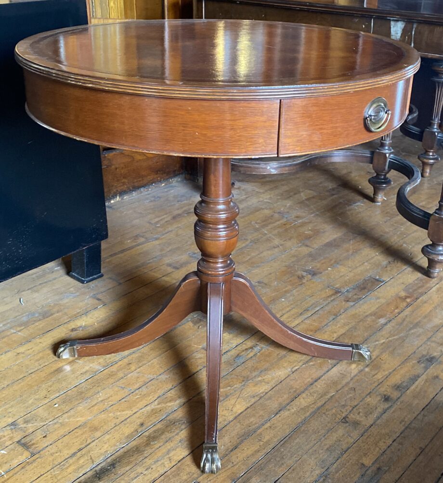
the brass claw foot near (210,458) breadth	0.03 m.
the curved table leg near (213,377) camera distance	1.77 m.
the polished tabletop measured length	0.72 m.
